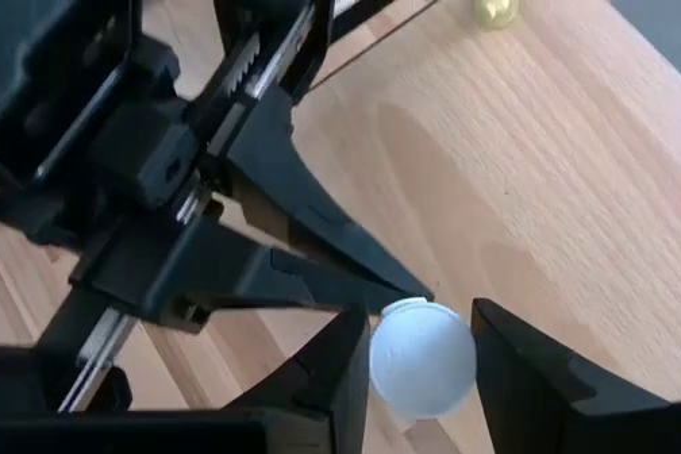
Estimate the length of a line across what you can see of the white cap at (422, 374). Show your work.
Real span ≈ 2.6 cm
Opposite edges: (422, 297), (422, 418)
Span in the image = 418 - 297 = 121 px
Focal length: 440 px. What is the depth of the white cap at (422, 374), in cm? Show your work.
Depth = focal length · real span / span in the image = 440 · 2.6 / 121 = 9.5 cm
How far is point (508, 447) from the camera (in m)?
0.08
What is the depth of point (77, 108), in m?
0.10
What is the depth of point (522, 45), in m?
0.22
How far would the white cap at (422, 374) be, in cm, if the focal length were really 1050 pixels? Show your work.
Depth = focal length · real span / span in the image = 1050 · 2.6 / 121 = 22.6 cm
